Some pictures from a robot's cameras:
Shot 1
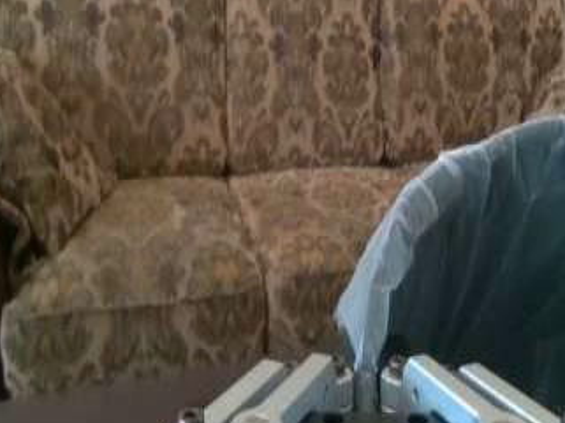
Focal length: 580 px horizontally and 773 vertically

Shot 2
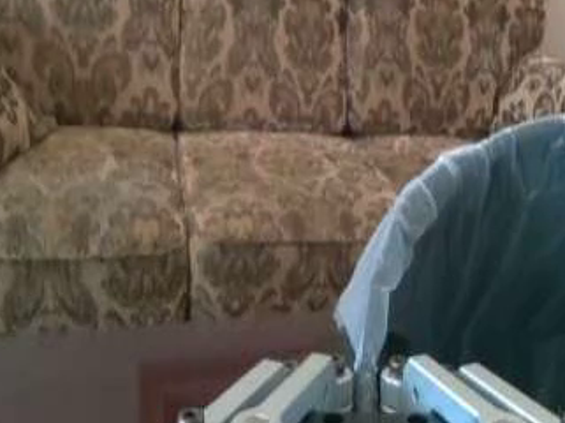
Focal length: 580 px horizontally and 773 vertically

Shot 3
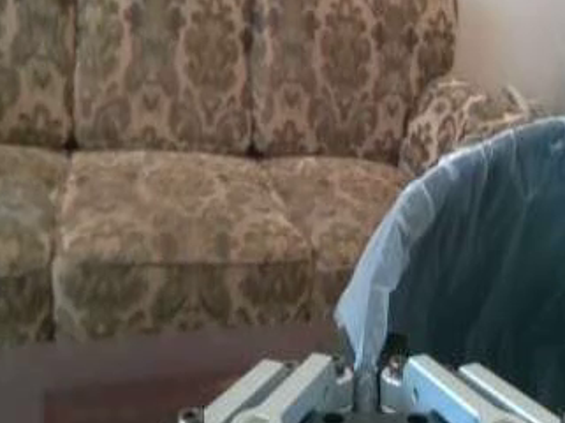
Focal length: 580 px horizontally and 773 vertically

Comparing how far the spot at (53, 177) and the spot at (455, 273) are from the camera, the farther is the spot at (53, 177).
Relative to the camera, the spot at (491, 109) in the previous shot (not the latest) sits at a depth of 1.9 meters.
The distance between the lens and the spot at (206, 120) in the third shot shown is 1.8 meters.
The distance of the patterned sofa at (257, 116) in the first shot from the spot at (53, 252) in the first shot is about 0.7 meters.
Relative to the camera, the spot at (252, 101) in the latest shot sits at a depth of 1.9 meters.
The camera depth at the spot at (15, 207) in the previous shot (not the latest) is 1.2 meters.
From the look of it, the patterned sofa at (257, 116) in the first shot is 1.8 meters from the camera.
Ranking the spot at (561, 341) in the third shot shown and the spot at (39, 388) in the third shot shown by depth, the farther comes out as the spot at (39, 388) in the third shot shown.
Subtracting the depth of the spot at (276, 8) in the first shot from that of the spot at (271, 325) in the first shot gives -0.5 meters.
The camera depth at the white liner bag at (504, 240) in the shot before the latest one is 0.3 meters.
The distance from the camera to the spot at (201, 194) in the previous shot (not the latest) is 1.4 meters.
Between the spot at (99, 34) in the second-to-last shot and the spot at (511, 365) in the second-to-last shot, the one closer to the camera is the spot at (511, 365) in the second-to-last shot.
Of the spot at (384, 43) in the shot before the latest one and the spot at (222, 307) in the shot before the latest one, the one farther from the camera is the spot at (384, 43) in the shot before the latest one.
